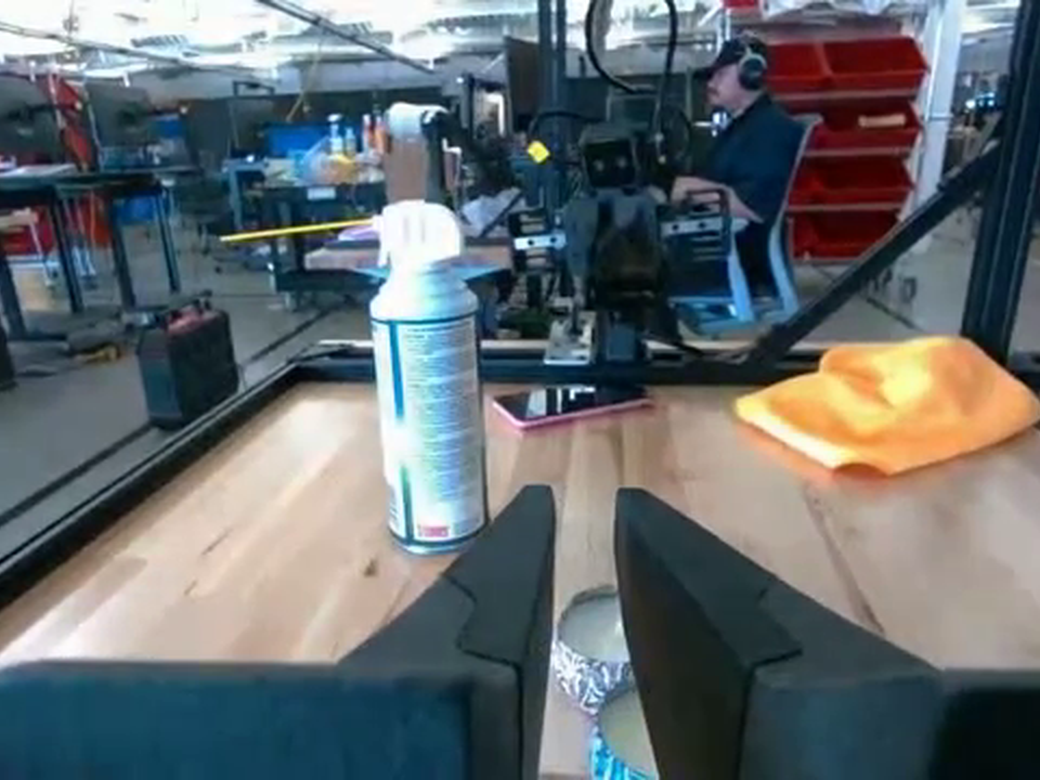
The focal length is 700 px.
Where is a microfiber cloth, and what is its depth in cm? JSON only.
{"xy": [904, 404], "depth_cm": 58.1}
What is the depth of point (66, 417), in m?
2.98
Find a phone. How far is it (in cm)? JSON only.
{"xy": [551, 404], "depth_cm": 70.6}
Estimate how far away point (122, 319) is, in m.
4.02
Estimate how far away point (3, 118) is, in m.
3.61
